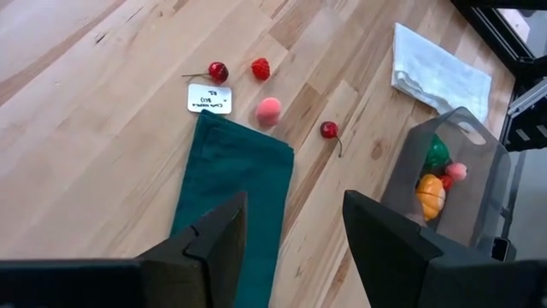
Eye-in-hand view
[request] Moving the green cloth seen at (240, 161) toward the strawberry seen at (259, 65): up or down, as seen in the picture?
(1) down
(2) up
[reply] (2)
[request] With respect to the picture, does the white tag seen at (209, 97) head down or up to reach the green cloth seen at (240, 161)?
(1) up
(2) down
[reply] (2)
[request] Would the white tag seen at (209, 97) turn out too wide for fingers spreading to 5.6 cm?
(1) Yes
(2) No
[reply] (2)
